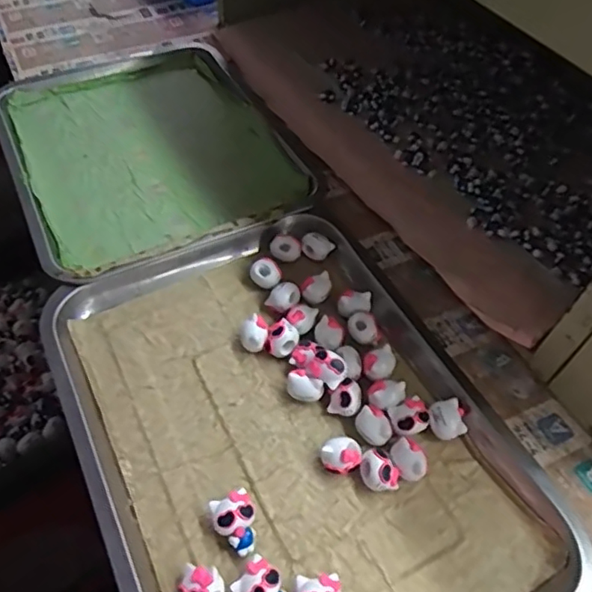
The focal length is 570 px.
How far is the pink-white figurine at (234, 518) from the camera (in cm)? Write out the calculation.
Opposite edges: (241, 487), (241, 557)
True size ≈ 4.2 cm
Size in the image = 557 − 487 = 70 px
Distance = focal length × true size / size in the image = 570 × 4.2 / 70 = 34.2 cm
